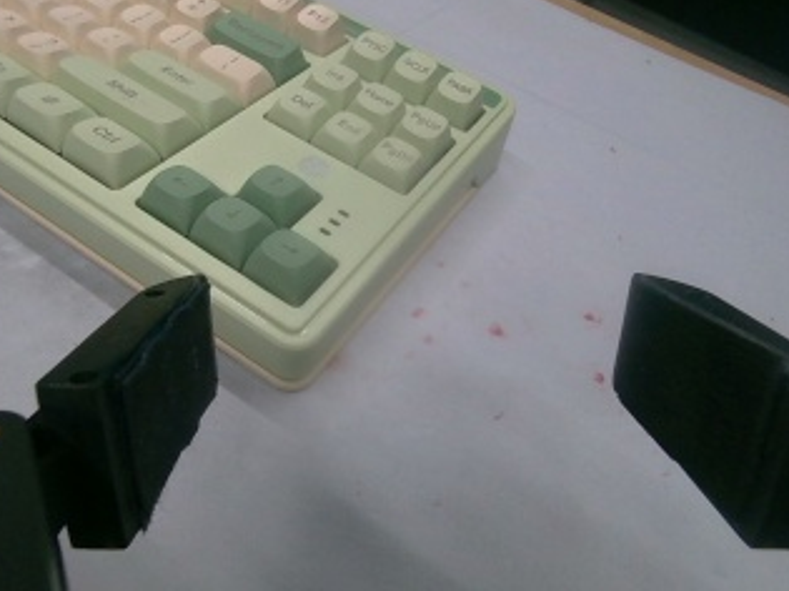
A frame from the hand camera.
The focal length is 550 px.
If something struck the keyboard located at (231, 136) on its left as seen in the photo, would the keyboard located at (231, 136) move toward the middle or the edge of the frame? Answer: the middle
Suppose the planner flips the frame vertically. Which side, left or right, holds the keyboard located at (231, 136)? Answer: left
